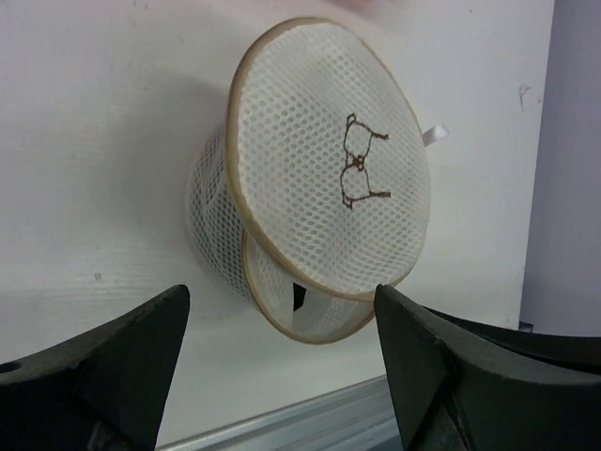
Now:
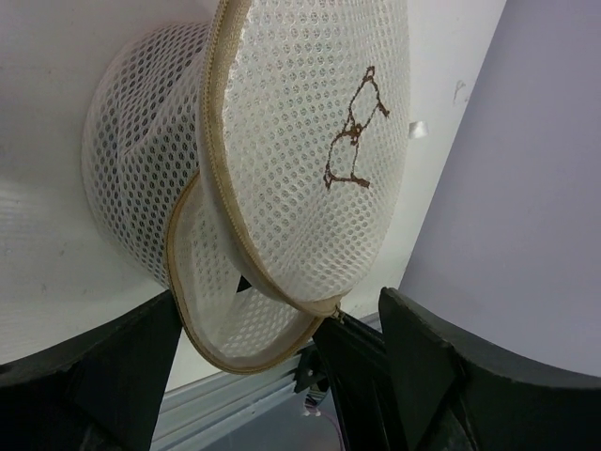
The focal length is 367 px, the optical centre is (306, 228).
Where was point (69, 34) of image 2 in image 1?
[170, 145]
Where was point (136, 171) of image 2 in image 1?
[213, 218]
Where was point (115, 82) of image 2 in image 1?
[199, 166]
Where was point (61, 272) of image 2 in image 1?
hidden
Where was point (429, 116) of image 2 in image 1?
[494, 127]
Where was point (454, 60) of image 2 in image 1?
[507, 70]
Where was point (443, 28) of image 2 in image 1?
[480, 47]
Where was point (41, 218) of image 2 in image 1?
[168, 264]
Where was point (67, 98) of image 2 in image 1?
[173, 184]
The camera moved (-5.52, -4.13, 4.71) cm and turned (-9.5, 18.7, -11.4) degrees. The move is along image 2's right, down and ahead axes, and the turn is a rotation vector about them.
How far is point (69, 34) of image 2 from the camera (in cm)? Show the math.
Same point in image 1: (170, 145)
Lens distortion: small
With the camera's turn undone = (170, 145) rotated by (9.5, -18.7, 11.4) degrees = (27, 6)
Parallax in x = 27 - 69 = -42 px
Pixels from centre = 27 - 306 = -279 px
Depth = (focal length * move right - pixels from centre * move ahead) / parallax = (367 * (-5.52) - (-279) * 4.71) / (-42) = (-2025.84 - (-1314.09)) / (-42) = -711.75 / (-42) = 16.9 cm
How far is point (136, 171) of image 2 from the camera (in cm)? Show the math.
Same point in image 1: (213, 218)
Lens distortion: small
With the camera's turn undone = (213, 218) rotated by (9.5, -18.7, 11.4) degrees = (76, 115)
Parallax in x = 76 - 136 = -60 px
Pixels from centre = 76 - 306 = -230 px
Depth = (focal length * move right - pixels from centre * move ahead) / parallax = (367 * (-5.52) - (-230) * 4.71) / (-60) = (-2025.84 - (-1083.3)) / (-60) = -942.54 / (-60) = 15.7 cm
